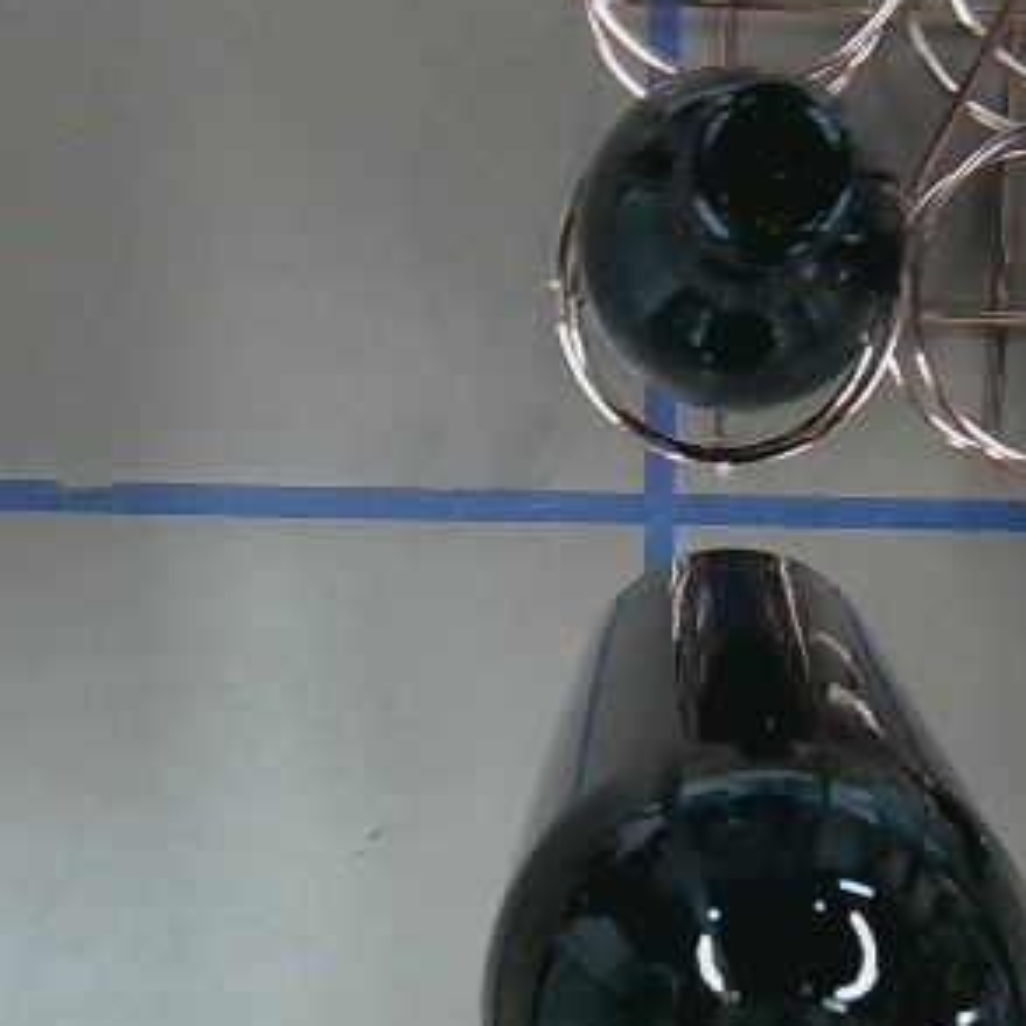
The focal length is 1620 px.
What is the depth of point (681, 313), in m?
0.34
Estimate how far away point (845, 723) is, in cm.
21.2
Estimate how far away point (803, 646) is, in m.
0.25
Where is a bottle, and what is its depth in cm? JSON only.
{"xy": [737, 225], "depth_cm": 25.4}
